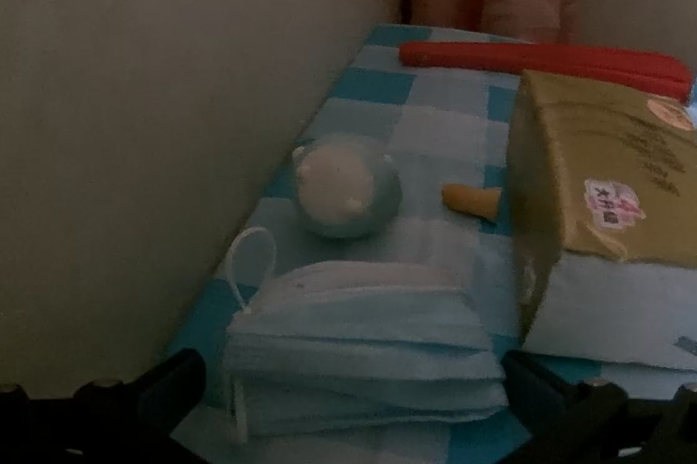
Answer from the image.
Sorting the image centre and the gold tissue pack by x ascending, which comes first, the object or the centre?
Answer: the centre
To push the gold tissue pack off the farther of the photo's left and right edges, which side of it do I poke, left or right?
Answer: right
